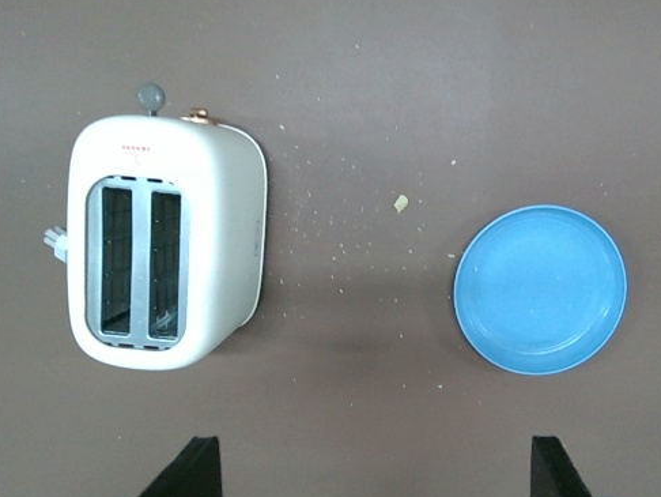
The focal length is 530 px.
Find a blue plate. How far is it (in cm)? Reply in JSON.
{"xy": [540, 277], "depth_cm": 61.5}
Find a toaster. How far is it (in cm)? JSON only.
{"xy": [159, 243], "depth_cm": 46.4}
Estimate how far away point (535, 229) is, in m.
0.605
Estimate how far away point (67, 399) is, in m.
0.635
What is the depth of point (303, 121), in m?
0.590
